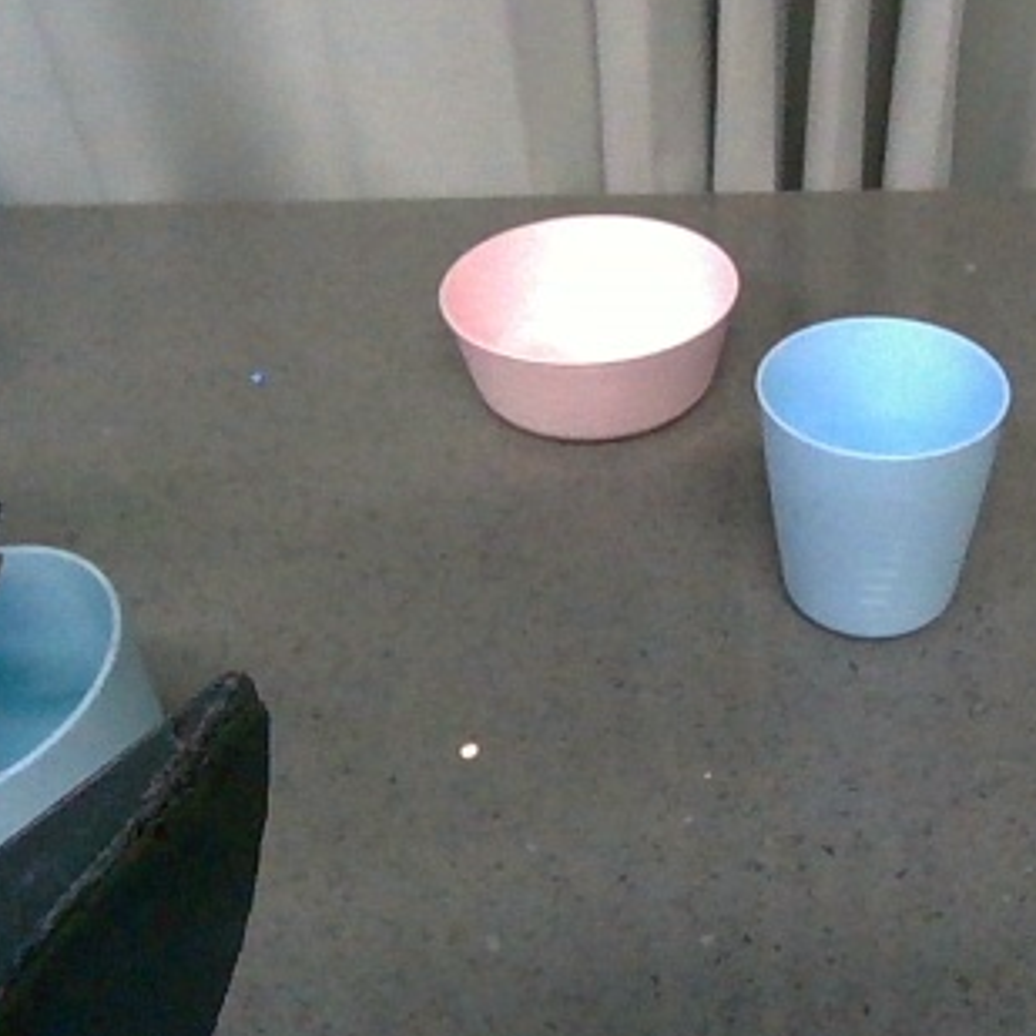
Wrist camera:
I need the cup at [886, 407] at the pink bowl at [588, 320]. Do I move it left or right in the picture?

left

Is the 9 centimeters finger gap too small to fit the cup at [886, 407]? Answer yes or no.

no

